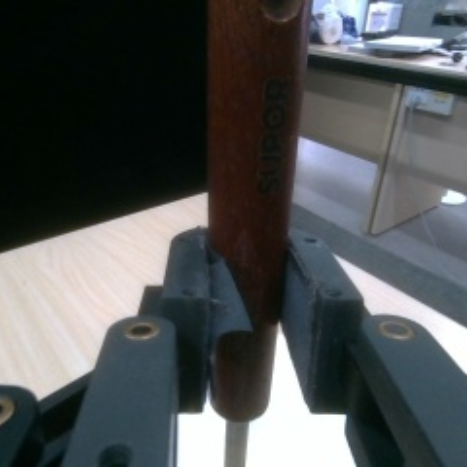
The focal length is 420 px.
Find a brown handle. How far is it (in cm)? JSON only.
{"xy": [257, 30], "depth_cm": 7.4}
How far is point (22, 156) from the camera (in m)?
1.115
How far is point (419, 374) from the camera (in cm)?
6.1
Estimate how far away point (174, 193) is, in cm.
153.9
